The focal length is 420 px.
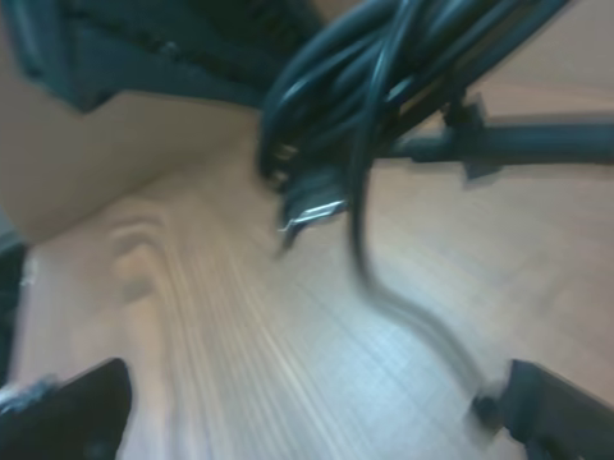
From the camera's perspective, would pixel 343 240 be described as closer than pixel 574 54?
Yes

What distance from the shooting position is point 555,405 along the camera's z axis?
74 millimetres

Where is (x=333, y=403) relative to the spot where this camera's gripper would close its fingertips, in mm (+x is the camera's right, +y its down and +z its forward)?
(17, 102, 232)

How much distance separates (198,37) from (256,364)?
325 mm

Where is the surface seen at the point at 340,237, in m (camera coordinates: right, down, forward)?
(0.040, 0.008, 0.481)

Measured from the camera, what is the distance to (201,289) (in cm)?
49.8

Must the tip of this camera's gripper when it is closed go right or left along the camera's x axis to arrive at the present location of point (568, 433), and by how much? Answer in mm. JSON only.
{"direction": "right", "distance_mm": 42}

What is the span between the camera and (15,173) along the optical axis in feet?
2.284

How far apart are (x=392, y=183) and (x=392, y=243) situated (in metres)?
0.114

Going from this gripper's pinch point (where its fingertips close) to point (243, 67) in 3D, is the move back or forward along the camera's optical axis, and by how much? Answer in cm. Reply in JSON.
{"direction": "forward", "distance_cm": 2.4}

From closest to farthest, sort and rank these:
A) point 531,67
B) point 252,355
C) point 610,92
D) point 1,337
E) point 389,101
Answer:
point 389,101, point 252,355, point 610,92, point 531,67, point 1,337

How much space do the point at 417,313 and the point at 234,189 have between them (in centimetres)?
39.4

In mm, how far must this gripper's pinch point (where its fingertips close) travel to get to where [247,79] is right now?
86

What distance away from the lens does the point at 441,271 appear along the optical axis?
0.388m

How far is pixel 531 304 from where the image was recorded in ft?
1.077

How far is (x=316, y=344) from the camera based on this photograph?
0.376 metres

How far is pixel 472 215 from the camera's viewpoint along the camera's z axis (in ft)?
1.418

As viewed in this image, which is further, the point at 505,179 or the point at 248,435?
the point at 505,179

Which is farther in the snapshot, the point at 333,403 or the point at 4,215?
the point at 4,215

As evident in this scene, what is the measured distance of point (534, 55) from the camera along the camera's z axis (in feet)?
1.937

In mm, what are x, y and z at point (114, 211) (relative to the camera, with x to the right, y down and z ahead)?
(-345, -33, 760)

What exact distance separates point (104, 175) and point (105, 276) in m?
0.243

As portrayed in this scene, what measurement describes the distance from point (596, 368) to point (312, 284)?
255 mm

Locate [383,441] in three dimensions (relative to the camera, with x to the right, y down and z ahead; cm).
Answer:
(5.4, 14.9, 29.0)

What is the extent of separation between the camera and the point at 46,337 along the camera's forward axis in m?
0.533

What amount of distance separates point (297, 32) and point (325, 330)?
0.991 ft

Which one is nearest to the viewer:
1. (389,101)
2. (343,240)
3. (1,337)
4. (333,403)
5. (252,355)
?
(389,101)
